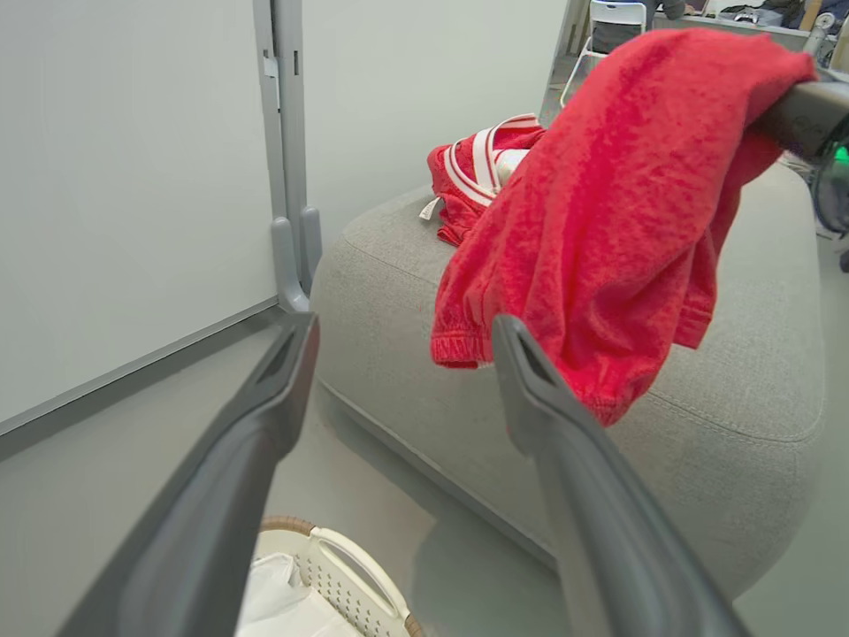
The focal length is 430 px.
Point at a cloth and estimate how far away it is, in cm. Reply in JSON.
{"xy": [587, 257], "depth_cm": 18.1}
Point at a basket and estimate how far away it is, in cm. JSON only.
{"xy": [340, 571], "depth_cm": 39.9}
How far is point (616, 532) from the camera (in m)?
0.057
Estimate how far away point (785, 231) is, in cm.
59.6
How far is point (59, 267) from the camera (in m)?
0.536
